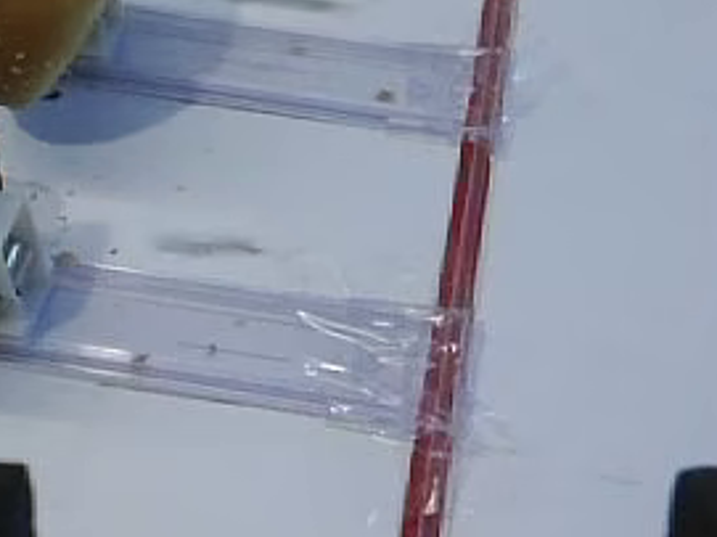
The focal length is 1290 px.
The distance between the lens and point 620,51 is 0.444 m.
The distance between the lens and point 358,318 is 0.374 m.
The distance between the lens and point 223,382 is 0.360 m.
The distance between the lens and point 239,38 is 0.440 m.
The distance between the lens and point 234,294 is 0.377 m.
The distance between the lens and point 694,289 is 0.384 m.
